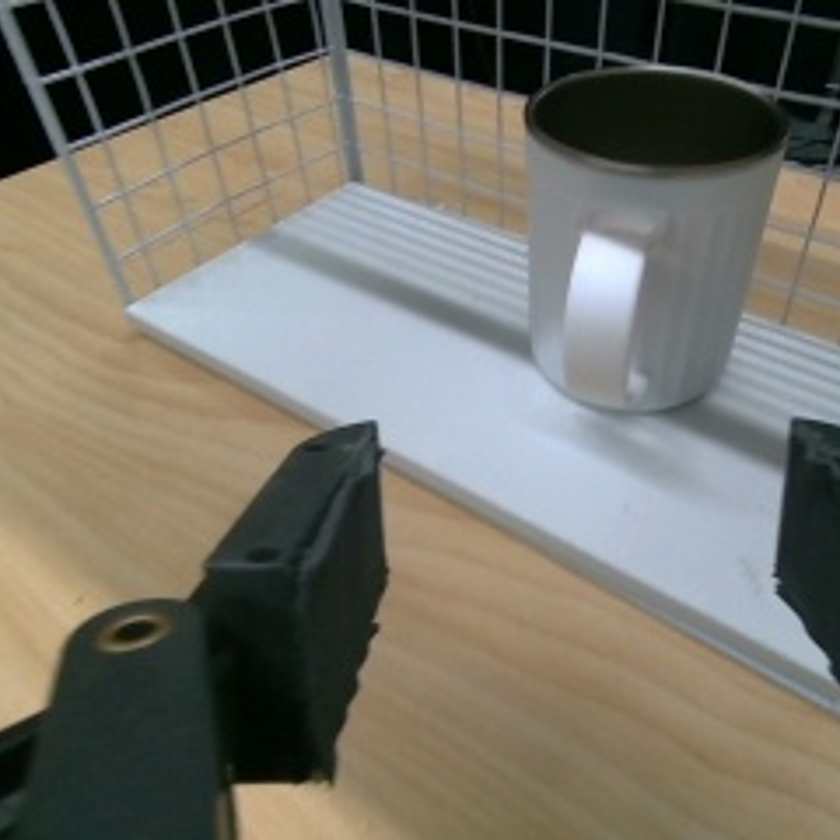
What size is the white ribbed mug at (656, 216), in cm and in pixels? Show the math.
Actual span ≈ 12.4 cm
Opposite edges: (656, 68), (656, 411)
Span in the image = 411 - 68 = 343 px
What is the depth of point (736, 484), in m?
0.269
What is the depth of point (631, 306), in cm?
21.6
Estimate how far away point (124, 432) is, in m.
0.311
